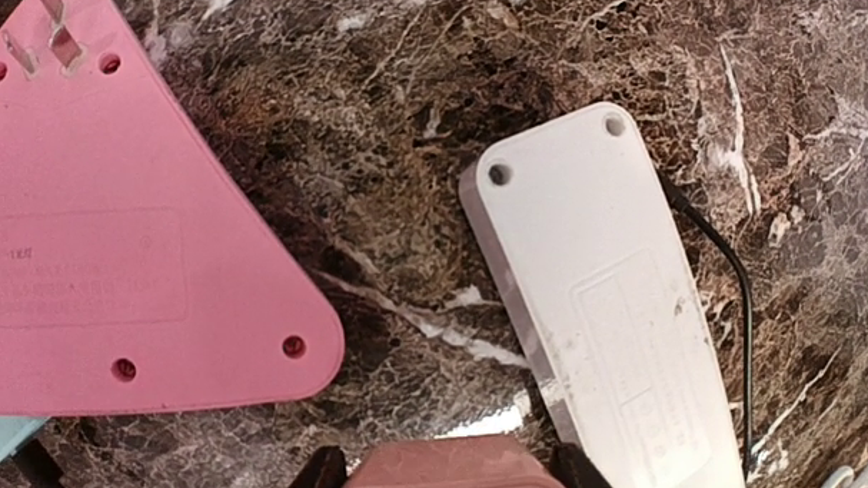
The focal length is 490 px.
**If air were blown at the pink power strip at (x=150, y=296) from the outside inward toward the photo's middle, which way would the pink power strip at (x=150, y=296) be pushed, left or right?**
right

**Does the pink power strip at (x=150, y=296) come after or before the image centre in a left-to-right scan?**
before

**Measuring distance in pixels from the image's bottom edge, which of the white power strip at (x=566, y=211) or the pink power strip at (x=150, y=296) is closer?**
the pink power strip

